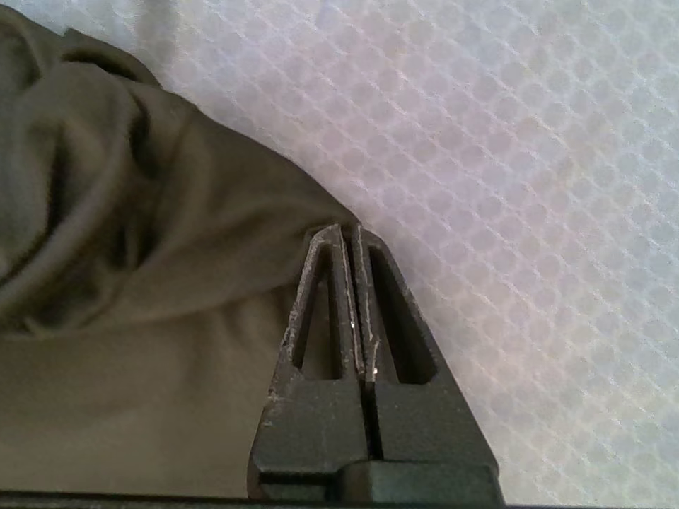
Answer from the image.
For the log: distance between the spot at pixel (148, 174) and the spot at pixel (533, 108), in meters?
0.118 meters
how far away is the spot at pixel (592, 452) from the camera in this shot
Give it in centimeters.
15.9 centimeters
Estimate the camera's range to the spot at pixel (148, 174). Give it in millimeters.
124 millimeters
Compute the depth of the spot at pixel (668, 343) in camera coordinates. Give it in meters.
0.156 meters
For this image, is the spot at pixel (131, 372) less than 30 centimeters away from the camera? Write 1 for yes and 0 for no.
1
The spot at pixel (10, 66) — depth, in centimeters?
11.9 centimeters
